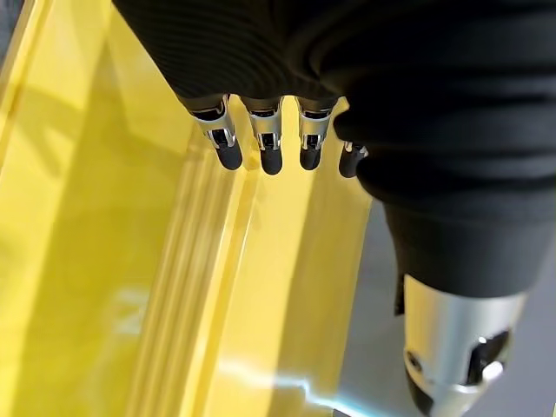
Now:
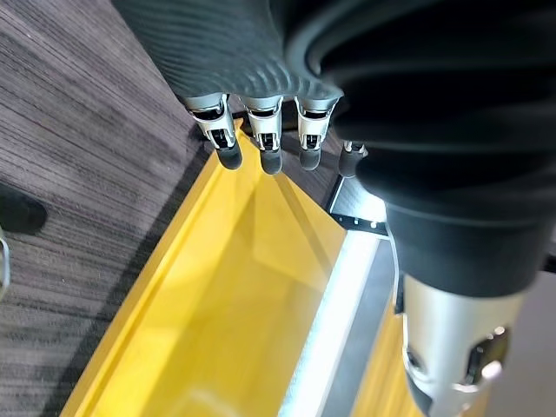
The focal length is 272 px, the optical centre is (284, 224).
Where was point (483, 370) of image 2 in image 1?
on the gripper
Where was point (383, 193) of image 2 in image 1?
on the gripper
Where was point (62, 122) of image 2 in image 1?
out of view
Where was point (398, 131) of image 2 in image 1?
on the gripper
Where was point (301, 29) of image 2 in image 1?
on the gripper
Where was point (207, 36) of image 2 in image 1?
on the gripper
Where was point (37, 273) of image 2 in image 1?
out of view
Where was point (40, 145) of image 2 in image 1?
out of view
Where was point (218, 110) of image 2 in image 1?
on the gripper
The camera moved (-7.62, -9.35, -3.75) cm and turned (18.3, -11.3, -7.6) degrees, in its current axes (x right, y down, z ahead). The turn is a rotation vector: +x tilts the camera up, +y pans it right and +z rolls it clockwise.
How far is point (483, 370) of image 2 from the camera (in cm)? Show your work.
In image 1: it moves with the camera, so can't triangulate
Depth by eye: about 6.9 cm
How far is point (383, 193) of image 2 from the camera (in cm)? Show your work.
In image 1: it moves with the camera, so can't triangulate
Depth by eye: about 6.5 cm
